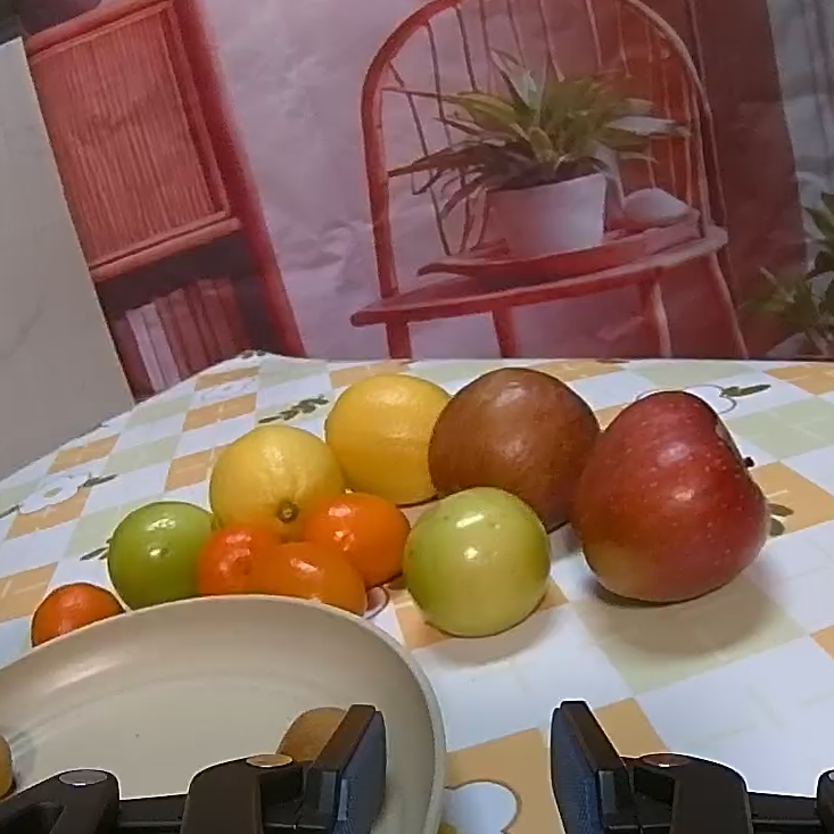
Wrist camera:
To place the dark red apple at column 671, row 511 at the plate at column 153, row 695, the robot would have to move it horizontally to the left in the image.
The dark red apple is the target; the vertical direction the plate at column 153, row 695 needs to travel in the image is up.
